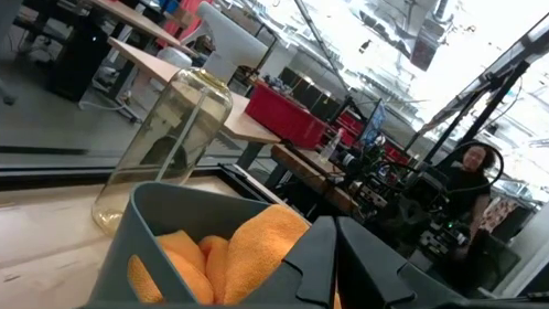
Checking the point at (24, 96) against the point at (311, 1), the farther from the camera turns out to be the point at (311, 1).
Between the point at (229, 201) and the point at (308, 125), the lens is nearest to the point at (229, 201).
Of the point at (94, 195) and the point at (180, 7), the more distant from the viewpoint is the point at (180, 7).
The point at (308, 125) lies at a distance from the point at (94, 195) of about 1.81 metres.
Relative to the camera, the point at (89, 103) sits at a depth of 3.51 metres.
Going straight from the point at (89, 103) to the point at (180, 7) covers 2.61 metres.
